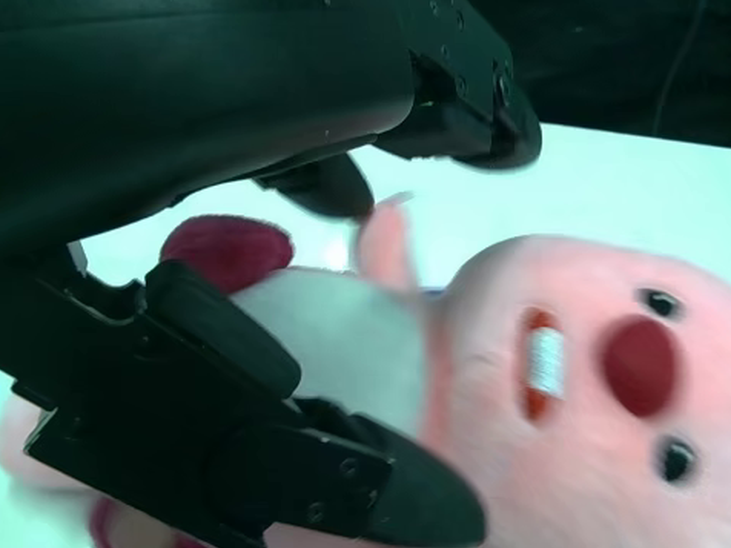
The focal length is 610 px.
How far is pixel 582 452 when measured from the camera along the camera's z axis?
0.437 feet

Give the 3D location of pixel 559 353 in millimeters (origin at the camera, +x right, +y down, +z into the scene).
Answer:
(47, 20, 145)

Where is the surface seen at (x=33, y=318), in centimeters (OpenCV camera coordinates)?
(-4.0, 0.5, 7.8)

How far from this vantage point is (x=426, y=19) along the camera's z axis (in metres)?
0.113

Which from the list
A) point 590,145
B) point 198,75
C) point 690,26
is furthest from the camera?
point 690,26

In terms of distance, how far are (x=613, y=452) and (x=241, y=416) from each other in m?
0.087

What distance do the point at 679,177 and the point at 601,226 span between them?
109 mm

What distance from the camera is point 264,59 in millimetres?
71

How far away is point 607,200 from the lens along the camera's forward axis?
0.395m

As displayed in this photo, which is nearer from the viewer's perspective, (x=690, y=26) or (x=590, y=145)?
(x=590, y=145)

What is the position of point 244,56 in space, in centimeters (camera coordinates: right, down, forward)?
(-1.3, -2.4, 6.9)

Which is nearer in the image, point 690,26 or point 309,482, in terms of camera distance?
point 309,482

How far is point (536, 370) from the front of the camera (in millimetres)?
143

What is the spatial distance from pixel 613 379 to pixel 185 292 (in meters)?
0.103

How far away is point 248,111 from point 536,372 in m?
0.100

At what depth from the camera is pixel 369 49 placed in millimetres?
84

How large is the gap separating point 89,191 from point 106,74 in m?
0.012

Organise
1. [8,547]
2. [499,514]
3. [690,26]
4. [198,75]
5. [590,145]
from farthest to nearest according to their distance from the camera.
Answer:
[690,26]
[590,145]
[8,547]
[499,514]
[198,75]

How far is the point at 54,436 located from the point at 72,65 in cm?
4.8

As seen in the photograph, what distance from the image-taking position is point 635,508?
0.415 ft

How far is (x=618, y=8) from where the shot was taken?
0.639 metres

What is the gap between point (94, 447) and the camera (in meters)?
0.084

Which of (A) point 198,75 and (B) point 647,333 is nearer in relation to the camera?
(A) point 198,75
